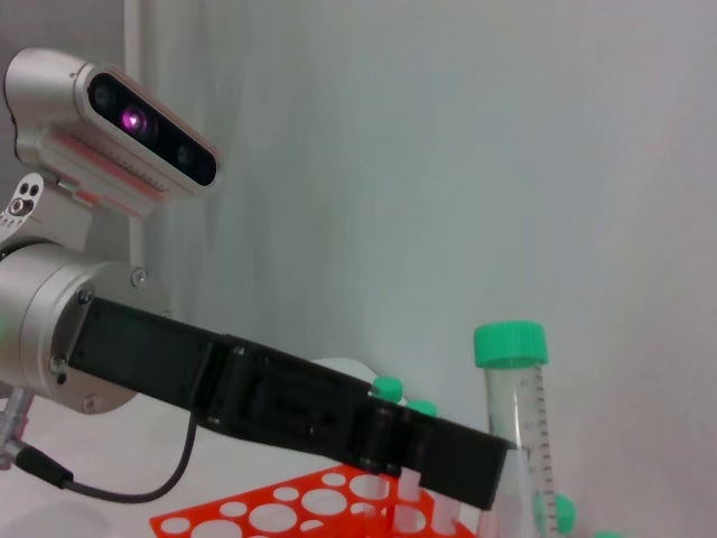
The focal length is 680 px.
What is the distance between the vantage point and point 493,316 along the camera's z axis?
50.9cm

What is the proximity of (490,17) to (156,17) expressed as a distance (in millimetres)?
712

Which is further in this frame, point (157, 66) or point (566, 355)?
point (157, 66)

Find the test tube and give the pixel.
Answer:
(512, 382)

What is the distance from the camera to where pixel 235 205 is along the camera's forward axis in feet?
2.876

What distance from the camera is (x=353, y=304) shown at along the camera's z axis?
66.6 centimetres

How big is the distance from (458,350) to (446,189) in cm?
12.9

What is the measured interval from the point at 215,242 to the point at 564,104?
1.971 ft

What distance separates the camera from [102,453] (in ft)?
1.595

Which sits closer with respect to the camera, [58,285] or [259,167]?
[58,285]

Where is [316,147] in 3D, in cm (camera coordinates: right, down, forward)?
(-5.2, -12.9, 70.9)

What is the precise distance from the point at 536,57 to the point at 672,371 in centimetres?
22.4

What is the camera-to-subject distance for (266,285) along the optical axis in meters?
0.820

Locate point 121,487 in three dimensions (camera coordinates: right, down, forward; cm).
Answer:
(-16.2, 14.3, 45.3)

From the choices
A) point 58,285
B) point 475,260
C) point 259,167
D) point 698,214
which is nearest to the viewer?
point 58,285

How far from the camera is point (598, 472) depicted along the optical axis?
43.8 cm

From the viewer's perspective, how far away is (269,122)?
2.588 feet

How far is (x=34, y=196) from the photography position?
0.893 ft
